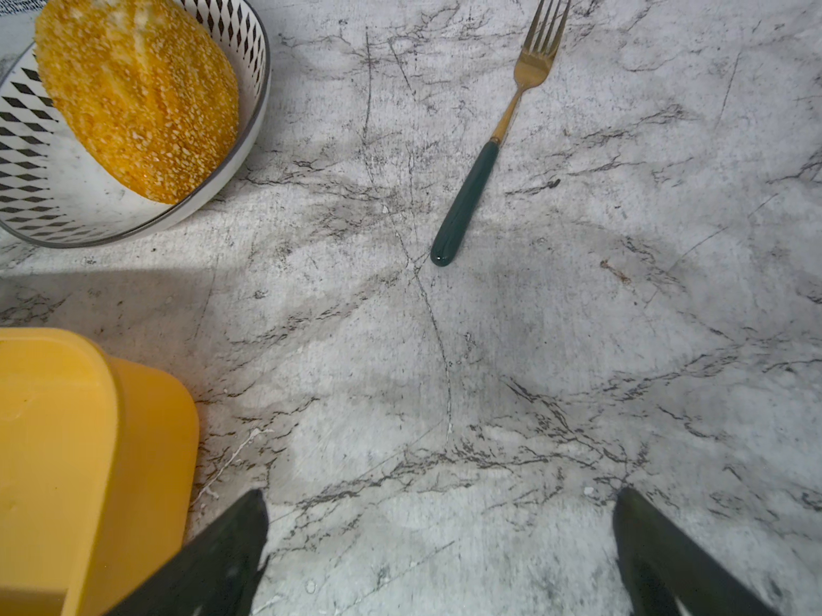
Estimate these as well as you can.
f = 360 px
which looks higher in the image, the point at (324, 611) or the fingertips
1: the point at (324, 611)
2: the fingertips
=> 2
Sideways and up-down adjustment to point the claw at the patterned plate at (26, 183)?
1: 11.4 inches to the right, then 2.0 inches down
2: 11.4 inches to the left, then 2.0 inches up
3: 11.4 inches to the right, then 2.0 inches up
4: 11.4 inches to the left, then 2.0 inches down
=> 2
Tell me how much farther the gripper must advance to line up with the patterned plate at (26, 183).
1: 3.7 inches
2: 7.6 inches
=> 2
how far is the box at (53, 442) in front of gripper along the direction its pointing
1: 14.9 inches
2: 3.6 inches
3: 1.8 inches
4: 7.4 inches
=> 2
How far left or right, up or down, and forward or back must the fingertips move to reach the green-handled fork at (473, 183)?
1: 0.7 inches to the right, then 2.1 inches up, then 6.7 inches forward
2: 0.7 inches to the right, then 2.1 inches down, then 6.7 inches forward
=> 1
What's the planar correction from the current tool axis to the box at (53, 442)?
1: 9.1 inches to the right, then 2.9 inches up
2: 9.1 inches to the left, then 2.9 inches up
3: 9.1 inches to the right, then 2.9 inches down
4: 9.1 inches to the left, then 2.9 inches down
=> 4
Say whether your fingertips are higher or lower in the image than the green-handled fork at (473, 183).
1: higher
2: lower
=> 2
